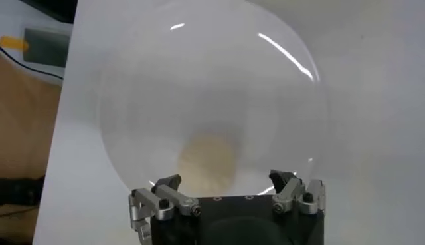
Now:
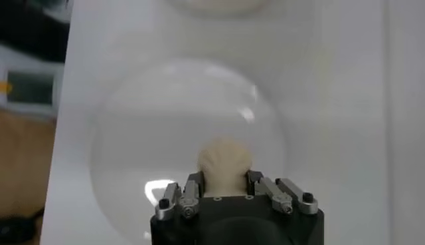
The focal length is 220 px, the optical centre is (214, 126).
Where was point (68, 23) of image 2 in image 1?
out of view
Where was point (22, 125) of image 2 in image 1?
[37, 89]
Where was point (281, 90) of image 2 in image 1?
[329, 47]
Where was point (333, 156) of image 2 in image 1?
[383, 130]
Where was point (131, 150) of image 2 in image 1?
[149, 99]
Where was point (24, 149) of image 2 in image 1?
[39, 113]
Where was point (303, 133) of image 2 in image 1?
[350, 100]
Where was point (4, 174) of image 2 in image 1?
[18, 137]
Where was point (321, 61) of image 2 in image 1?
[380, 17]
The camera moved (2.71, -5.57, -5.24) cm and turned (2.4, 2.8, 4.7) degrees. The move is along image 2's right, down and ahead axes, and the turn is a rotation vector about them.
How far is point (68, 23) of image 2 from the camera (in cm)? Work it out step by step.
Same point in image 1: out of view, so can't triangulate
Depth ≈ 87.6 cm
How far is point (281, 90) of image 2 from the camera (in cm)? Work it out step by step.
Same point in image 1: (329, 47)
Lens distortion: small
Corrected for the turn = (329, 47) rotated by (-2.4, -2.8, -4.7) degrees = (308, 51)
Shift in y = 51 − 90 = -39 px
Pixels from centre = 51 − 126 = -75 px
Depth = (focal length × move down − pixels from centre × move ahead) / shift = (220 × (-5.57) − (-75) × (-5.24)) / (-39) = (-1225.4 − 393) / (-39) = -1618.4 / (-39) = 41.5 cm
